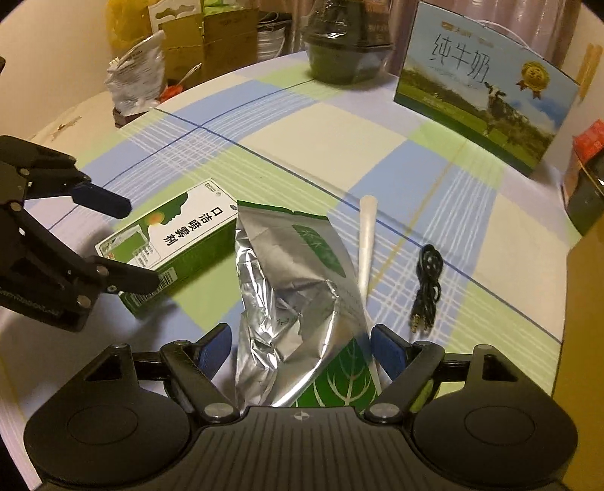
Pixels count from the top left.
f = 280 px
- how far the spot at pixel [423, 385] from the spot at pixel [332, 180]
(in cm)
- Around 23.1 centimetres.
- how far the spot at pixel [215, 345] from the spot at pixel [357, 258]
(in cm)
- Around 14.2 centimetres.
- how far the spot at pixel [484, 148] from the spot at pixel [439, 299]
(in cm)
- Around 31.4 centimetres.
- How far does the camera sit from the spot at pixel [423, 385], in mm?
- 67 millimetres, roughly.
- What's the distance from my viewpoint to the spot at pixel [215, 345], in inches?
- Around 4.3 inches.
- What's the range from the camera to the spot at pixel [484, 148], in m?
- Depth: 0.348 metres.
